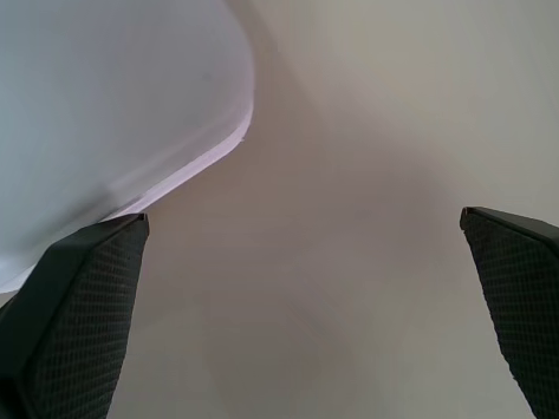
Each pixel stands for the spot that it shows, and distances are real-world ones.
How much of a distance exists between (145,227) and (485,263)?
0.217ft

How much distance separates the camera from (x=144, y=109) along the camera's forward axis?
0.09m

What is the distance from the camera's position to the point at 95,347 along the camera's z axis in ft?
0.23

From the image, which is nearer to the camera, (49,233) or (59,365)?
(59,365)

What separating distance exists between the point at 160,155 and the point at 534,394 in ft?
0.26

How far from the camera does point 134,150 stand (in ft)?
0.30

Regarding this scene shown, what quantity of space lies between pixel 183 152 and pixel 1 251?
0.129ft

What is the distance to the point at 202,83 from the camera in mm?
95

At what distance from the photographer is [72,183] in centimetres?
8.9

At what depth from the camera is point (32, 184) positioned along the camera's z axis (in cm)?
8.8

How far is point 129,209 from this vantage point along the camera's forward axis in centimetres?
9.8

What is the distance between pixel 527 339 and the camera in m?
0.08

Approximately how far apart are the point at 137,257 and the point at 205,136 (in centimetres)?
2.8

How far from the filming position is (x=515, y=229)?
8.2cm

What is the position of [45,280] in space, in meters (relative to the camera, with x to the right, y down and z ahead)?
(-0.033, 0.010, 0.065)

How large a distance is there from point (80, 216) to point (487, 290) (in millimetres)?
81

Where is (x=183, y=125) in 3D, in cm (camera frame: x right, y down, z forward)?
(-1.9, -1.7, 9.3)

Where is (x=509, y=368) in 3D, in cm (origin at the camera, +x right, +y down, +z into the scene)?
(4.1, 2.8, 8.4)
